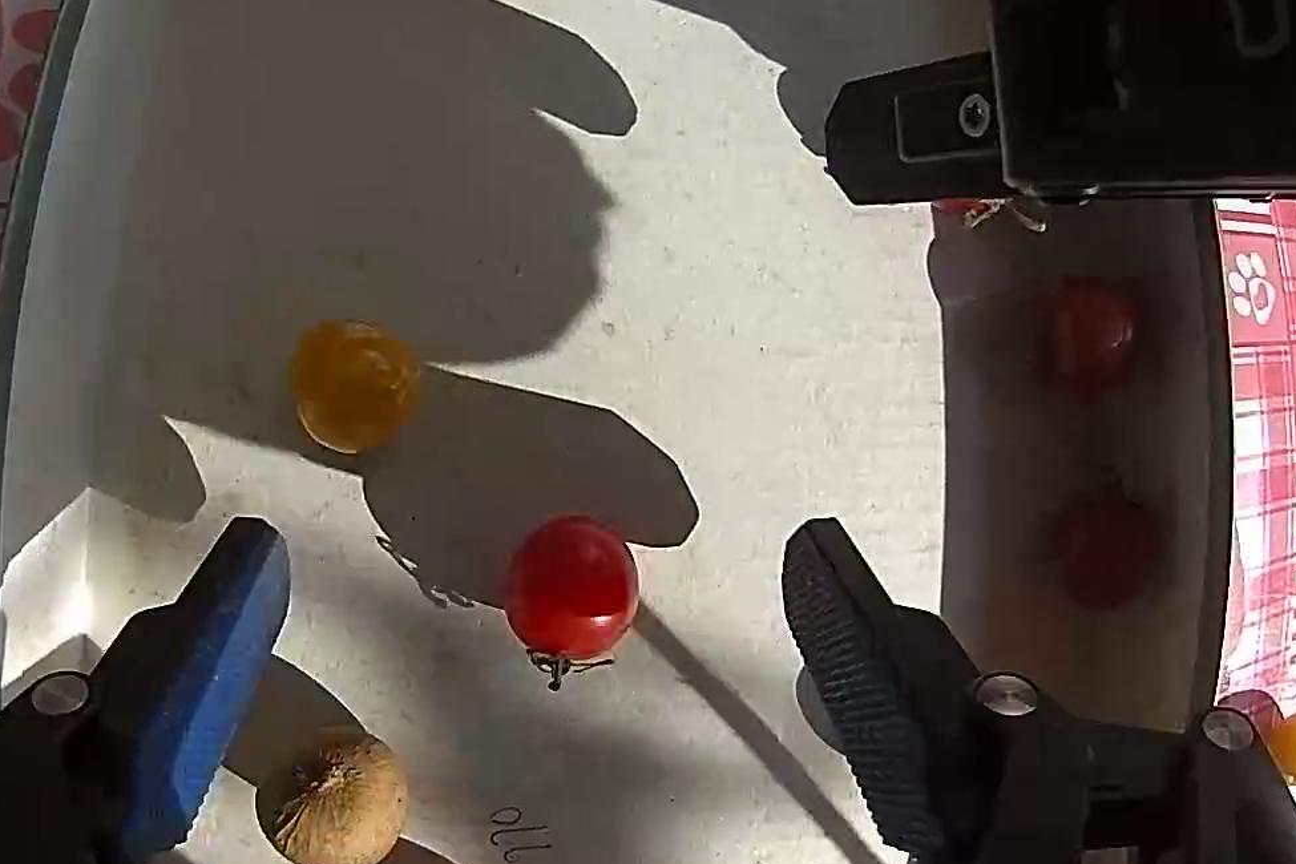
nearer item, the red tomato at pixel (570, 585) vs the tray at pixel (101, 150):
the red tomato
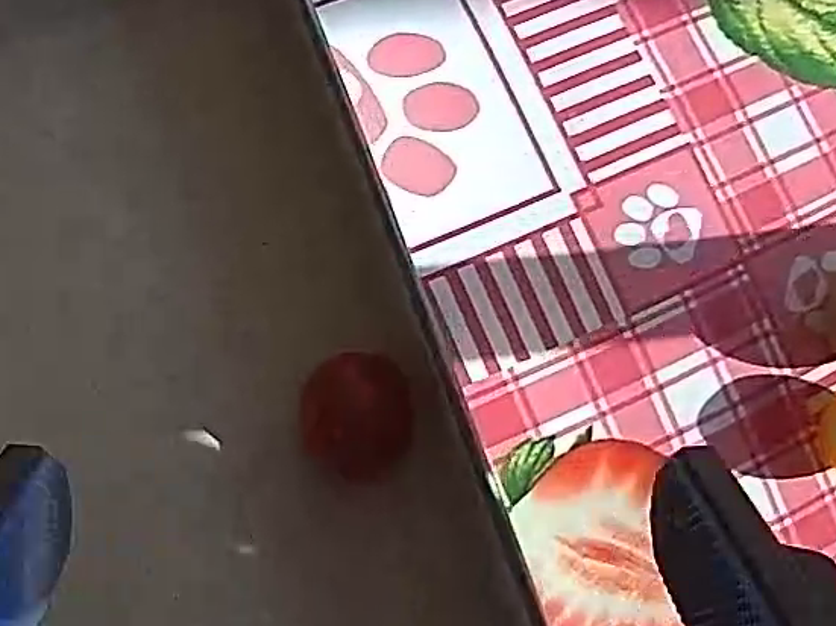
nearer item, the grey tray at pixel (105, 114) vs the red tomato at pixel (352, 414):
the red tomato
